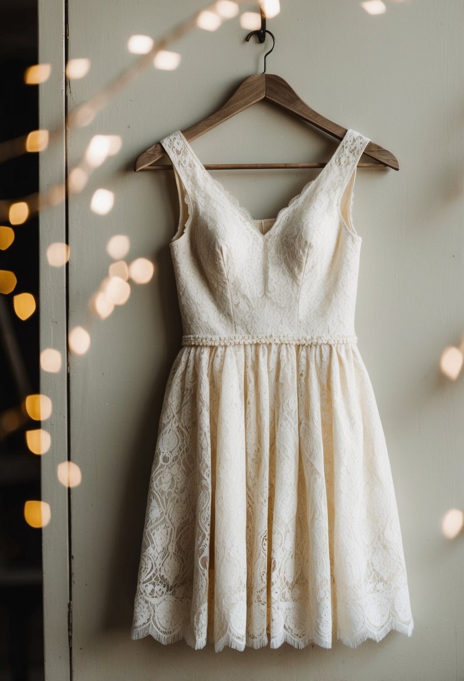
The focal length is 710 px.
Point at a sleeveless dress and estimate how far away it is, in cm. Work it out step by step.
Pixel: (269, 431)
Edge pixels: (179, 133), (273, 643)
Size in the image = sqrt((273 - 179)^2 + (643 - 133)^2) = 519 px
Actual size: about 85.1 cm
Distance from the camera = focal length * actual size / size in the image = 710 * 85.1 / 519 = 116.4 cm
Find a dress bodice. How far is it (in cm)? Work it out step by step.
Pixel: (267, 257)
Edge pixels: (171, 255), (359, 255)
Size in the image = 359 - 171 = 188 px
Actual size: about 31.4 cm
Distance from the camera = focal length * actual size / size in the image = 710 * 31.4 / 188 = 118.6 cm
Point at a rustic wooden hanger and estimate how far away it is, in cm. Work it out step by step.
Pixel: (271, 94)
Edge pixels: (139, 156), (390, 152)
Size in the image = sqrt((390 - 139)^2 + (156 - 152)^2) = 251 px
Actual size: about 43.1 cm
Distance from the camera = focal length * actual size / size in the image = 710 * 43.1 / 251 = 121.9 cm
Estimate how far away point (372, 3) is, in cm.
124.5
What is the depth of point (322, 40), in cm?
123.9
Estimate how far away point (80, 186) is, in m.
1.258
